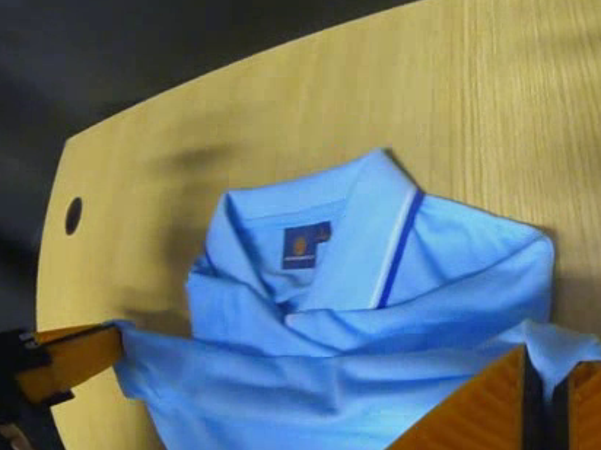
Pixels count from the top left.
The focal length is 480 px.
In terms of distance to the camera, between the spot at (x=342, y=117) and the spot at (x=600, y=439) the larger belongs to the spot at (x=342, y=117).
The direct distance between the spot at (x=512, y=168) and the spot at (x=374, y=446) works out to 7 inches.
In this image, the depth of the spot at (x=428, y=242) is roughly 10 inches.
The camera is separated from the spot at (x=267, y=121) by 15 inches.
